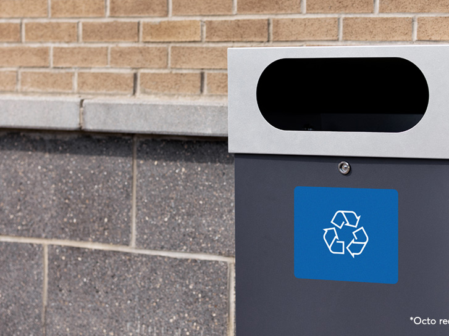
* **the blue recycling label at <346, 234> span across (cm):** 19
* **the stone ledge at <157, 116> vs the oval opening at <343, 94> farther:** stone ledge
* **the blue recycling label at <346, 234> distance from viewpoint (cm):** 147
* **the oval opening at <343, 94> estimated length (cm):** 38
